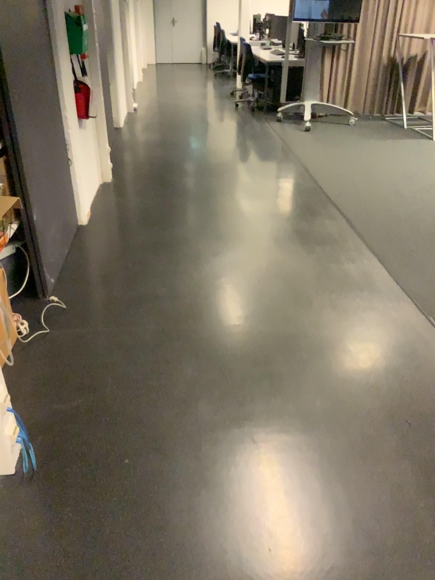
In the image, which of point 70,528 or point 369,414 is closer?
point 70,528

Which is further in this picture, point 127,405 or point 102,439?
point 127,405

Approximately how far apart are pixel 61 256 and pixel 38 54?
1.12 meters

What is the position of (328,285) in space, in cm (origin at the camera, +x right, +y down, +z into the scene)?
(66, 1, 286)

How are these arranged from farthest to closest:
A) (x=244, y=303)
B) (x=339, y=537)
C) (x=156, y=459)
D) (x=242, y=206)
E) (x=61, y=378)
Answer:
(x=242, y=206) > (x=244, y=303) > (x=61, y=378) > (x=156, y=459) > (x=339, y=537)

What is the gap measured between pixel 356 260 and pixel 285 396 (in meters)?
1.41

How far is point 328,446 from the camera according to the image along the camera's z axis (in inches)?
71.3

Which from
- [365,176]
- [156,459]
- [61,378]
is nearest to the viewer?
[156,459]

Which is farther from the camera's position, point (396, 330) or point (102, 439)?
point (396, 330)

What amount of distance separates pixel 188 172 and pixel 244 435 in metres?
3.40

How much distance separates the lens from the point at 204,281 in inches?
114

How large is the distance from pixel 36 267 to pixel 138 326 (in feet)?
1.96

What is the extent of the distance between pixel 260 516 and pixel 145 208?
2826mm

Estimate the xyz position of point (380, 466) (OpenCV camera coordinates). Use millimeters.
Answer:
(587, 655, 1733)

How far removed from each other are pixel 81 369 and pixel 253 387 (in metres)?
0.78

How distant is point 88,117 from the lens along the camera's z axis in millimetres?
3875

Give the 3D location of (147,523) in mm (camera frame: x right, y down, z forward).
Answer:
(-220, 760, 1535)

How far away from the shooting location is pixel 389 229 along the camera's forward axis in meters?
3.59

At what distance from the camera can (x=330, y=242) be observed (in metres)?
3.39

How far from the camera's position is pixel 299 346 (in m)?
2.35

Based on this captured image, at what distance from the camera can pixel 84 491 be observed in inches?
64.4

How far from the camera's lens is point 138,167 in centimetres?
492

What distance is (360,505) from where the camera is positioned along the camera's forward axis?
1601 mm
